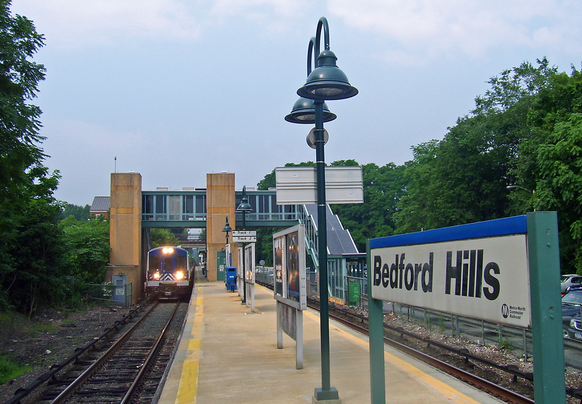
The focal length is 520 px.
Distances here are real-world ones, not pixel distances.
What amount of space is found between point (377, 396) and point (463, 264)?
2080mm

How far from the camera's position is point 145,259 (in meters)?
51.1

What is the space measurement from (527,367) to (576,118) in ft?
60.0

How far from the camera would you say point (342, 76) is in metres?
6.54

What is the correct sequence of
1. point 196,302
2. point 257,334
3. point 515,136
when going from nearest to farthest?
point 257,334, point 196,302, point 515,136

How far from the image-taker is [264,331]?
13562 millimetres

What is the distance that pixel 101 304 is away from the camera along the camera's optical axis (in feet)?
86.4

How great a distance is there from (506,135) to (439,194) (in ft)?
21.1

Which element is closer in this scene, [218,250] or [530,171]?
[530,171]

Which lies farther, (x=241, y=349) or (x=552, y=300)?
(x=241, y=349)

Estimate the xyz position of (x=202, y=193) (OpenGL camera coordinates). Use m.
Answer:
(-8.71, 0.82, -50.91)

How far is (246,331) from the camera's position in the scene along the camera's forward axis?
13648 millimetres

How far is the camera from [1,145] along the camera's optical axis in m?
11.2

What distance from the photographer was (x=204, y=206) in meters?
51.3

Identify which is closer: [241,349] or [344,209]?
[241,349]

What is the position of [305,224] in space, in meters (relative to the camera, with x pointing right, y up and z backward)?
(1.37, -2.02, -47.31)

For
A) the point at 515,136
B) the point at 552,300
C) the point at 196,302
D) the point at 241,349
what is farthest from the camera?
the point at 515,136

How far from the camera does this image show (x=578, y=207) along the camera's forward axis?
80.1 ft

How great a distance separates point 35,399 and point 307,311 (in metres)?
11.0

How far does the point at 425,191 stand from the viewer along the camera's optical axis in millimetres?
43719

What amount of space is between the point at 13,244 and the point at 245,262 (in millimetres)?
8511

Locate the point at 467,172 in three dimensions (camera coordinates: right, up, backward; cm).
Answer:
(1310, 218, -3816)

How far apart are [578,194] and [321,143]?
21631 millimetres
